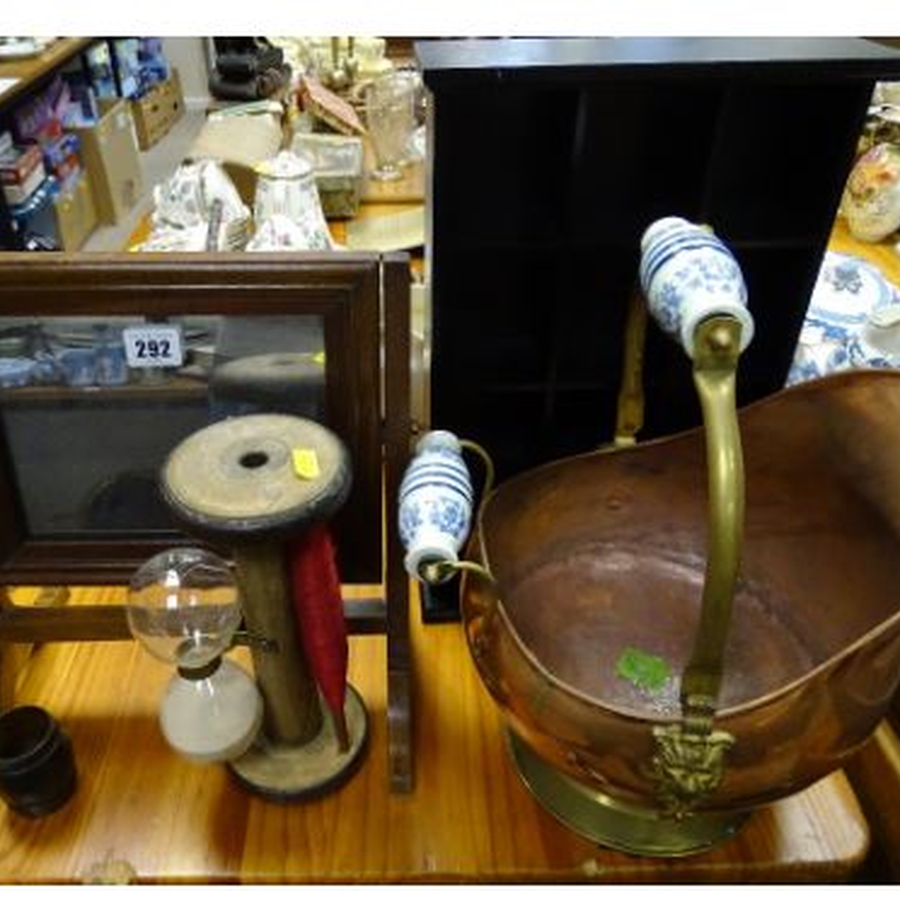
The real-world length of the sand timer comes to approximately 0.137m.
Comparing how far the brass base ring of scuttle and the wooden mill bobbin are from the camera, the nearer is the wooden mill bobbin.
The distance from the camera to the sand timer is 0.737m.
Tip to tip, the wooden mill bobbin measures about 0.228m.
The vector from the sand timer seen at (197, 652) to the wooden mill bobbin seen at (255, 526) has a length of 0.115m.
